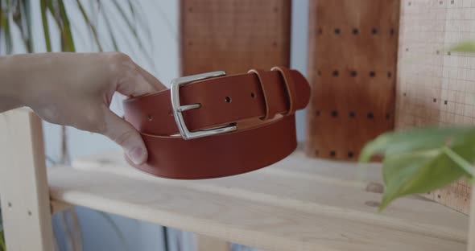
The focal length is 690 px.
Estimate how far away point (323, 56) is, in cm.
67.9
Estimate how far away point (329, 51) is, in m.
0.676
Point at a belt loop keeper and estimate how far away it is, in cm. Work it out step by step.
Position in the image: (266, 93)
Edge pixels: (258, 70), (272, 117)
Size in the image = √((272 − 258)² + (117 − 70)²) = 49 px
Actual size ≈ 4.2 cm
Depth = focal length × actual size / size in the image = 690 × 4.2 / 49 = 59.1 cm
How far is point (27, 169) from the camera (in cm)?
62.2
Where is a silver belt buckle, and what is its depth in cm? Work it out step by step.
Position in the image: (192, 106)
Edge pixels: (184, 76), (200, 137)
Size in the image = √((200 − 184)² + (137 − 76)²) = 63 px
Actual size ≈ 5.0 cm
Depth = focal length × actual size / size in the image = 690 × 5.0 / 63 = 54.8 cm
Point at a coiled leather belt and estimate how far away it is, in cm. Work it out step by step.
Position in the image: (219, 123)
Edge pixels: (127, 160), (307, 102)
Size in the image = √((307 − 127)² + (160 − 102)²) = 189 px
Actual size ≈ 16.1 cm
Depth = focal length × actual size / size in the image = 690 × 16.1 / 189 = 58.8 cm
